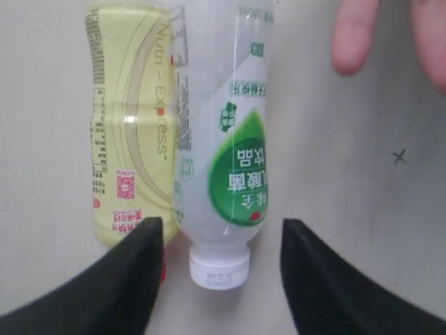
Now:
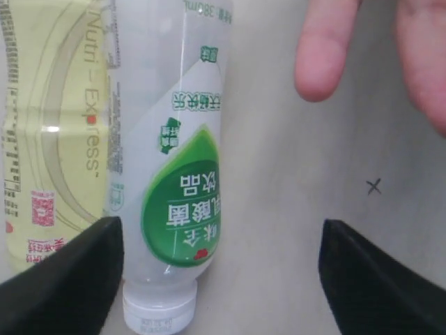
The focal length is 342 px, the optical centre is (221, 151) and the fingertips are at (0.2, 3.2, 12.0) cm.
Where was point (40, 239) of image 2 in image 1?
[123, 210]
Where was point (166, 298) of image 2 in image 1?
[226, 255]
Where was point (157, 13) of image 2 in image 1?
[217, 18]
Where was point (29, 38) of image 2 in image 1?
[114, 47]
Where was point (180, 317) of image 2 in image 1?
[238, 274]
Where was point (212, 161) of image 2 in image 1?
[260, 139]
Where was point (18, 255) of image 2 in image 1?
[105, 225]
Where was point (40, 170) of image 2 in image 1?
[123, 153]
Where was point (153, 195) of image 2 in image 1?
[216, 165]
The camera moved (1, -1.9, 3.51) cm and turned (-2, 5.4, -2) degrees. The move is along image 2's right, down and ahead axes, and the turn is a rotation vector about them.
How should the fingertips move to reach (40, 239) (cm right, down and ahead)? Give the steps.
Same point in image 1: (123, 210)
Lens distortion: small
Without the rotation = (123, 210) rotated by (2, -5.4, 2) degrees = (86, 195)
Shift in x = 86 − 40 = 46 px
Pixels from centre = 86 − 221 = -135 px
Depth = (focal length × move right − pixels from centre × move ahead) ÷ shift = (342 × 1 − (-135) × 3.51) ÷ 46 = (342 − (-473.85)) ÷ 46 = 815.85 ÷ 46 = 17.7 cm
Right of the camera ≈ -9.3 cm
Down from the camera ≈ 4.4 cm
Offset = (right, down, depth) − fingertips = (-9.3, 4.4, 17.7) − (0.2, 3.2, 12.0) = (-9.5, 1.2, 5.7) cm
Would the fingertips close on that exact spot? no
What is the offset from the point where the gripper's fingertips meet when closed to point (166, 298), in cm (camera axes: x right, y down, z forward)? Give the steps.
Same point in image 1: (226, 255)
Lens distortion: small
Without the rotation = (226, 255) rotated by (2, -5.4, 2) degrees = (190, 242)
Shift in y = 242 − 298 = -56 px
Pixels from centre = 242 − 151 = 91 px
Depth = (focal length × move down − pixels from centre × move ahead) ÷ shift = (342 × (-1.9) − 91 × 3.51) ÷ (-56) = (-649.8 − 319.41) ÷ (-56) = -969.21 ÷ (-56) = 17.3 cm
Right of the camera = (x − centre x) × depth ÷ focal length = (166 − 221) × 17.3 ÷ 342 = -2.8 cm
Down from the camera = (y − centre y) × depth ÷ focal length = (298 − 151) × 17.3 ÷ 342 = 7.4 cm
Offset = (right, down, depth) − fingertips = (-2.8, 7.4, 17.3) − (0.2, 3.2, 12.0) = (-3.0, 4.2, 5.3) cm
Would the fingertips close on that exact spot? no
